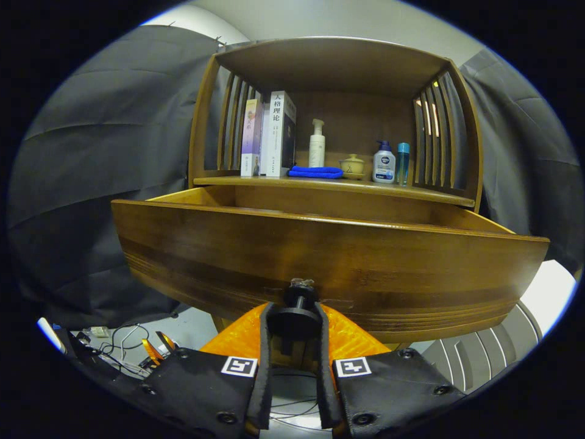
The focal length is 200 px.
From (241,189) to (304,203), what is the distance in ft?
0.50

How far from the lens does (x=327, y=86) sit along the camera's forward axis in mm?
521

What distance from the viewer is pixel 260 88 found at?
55.0 cm

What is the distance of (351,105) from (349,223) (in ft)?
2.09

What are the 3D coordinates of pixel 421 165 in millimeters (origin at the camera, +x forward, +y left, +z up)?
(499, -391, 195)

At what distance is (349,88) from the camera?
0.51m

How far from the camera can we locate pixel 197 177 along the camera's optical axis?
37.8 centimetres

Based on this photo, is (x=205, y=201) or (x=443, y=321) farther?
(x=205, y=201)

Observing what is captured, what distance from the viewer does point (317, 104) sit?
22.75 inches

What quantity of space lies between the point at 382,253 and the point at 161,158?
3.225 ft

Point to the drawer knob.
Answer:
(300, 305)

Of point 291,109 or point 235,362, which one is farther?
point 291,109

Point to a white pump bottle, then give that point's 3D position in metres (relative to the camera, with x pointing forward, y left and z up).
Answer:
(317,144), at (0.520, -0.067, 0.240)

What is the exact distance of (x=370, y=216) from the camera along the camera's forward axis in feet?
1.30

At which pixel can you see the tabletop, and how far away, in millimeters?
(245, 181), 331 millimeters

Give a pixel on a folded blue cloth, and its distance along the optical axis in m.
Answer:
(315, 172), 0.481 m

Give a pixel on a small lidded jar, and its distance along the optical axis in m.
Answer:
(353, 164), 0.513 m

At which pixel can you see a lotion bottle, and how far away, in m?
[384,162], 0.490 m

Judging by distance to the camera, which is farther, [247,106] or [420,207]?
[247,106]

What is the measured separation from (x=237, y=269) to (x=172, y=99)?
111.8 centimetres

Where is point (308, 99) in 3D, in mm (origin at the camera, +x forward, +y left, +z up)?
(580, -52, 484)

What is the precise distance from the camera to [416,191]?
29.1cm

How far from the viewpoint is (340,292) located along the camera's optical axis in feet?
0.47
